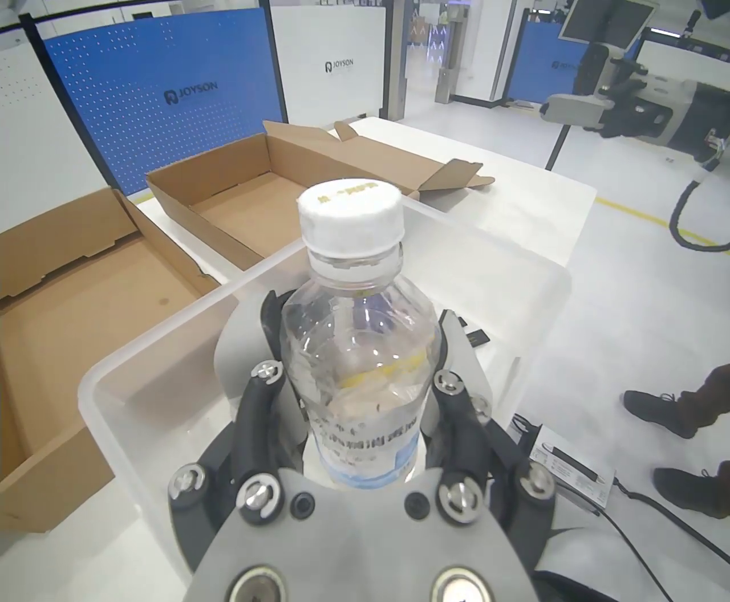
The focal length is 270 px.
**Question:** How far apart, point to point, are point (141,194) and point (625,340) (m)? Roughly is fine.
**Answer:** 3.11 m

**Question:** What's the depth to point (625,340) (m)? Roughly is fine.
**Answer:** 1.21 m

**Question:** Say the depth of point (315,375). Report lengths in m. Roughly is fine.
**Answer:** 0.10 m

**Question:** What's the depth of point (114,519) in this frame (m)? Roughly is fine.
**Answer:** 0.18 m

